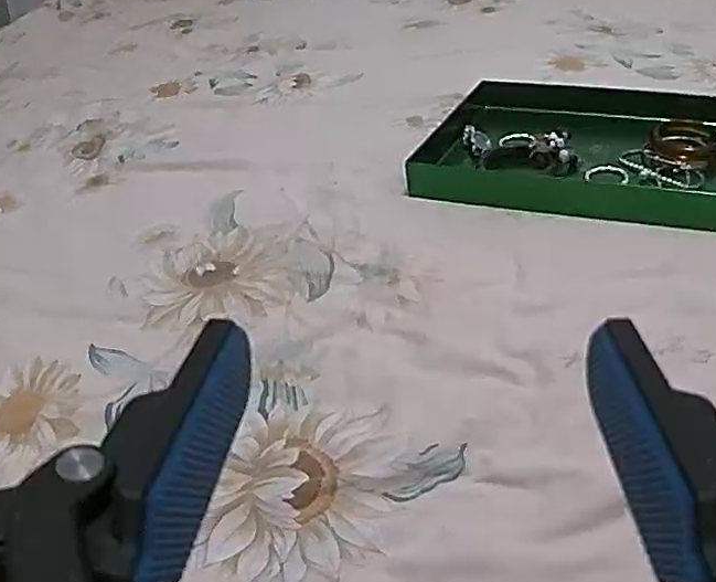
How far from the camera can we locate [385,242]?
1.779 feet

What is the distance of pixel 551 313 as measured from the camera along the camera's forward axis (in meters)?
0.448

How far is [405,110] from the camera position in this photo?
2.481ft

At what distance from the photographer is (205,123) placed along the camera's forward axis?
0.799m

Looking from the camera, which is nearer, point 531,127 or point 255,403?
point 255,403

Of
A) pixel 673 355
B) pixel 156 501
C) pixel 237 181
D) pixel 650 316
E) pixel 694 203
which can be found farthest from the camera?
pixel 237 181

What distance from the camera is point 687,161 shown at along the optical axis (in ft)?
1.871

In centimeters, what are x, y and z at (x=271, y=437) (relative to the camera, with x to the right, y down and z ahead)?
(-5.1, 8.7, 39.1)

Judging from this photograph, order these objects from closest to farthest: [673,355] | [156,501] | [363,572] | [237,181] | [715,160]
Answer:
[156,501] → [363,572] → [673,355] → [715,160] → [237,181]

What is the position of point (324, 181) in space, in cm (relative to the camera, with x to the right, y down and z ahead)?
(-3.2, -10.3, 63.7)

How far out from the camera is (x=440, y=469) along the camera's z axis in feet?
1.177

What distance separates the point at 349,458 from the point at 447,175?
291mm

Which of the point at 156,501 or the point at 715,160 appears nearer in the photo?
the point at 156,501

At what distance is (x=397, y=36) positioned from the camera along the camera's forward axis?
39.47 inches

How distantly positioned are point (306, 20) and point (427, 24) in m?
0.244

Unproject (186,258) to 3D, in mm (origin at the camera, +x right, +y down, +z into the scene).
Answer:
(-143, -23, 556)

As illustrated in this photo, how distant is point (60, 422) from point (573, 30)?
0.880 metres

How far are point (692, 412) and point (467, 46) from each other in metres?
0.915

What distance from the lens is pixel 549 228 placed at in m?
0.529

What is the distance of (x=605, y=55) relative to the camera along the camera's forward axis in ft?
2.711

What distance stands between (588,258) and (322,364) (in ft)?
0.700

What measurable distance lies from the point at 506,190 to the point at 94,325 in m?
0.351

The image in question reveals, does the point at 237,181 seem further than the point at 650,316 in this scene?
Yes
